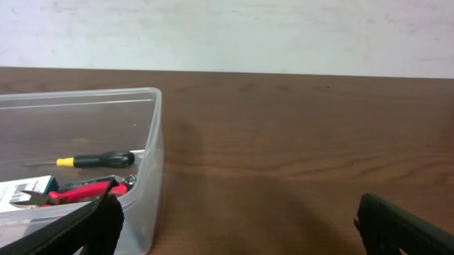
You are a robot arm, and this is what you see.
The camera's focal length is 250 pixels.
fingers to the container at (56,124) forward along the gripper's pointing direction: 21.8 cm
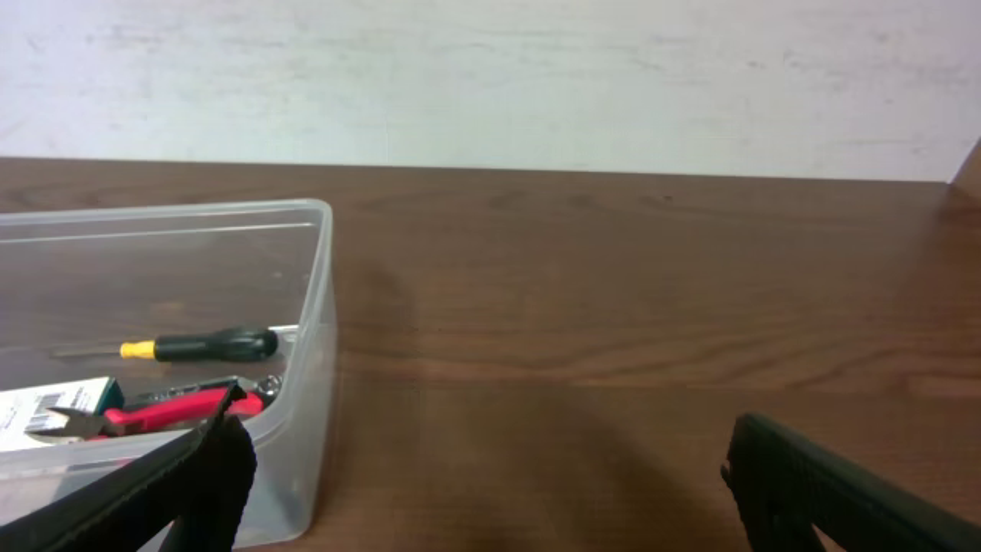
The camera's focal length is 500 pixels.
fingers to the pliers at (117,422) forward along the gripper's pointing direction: 12.1 cm
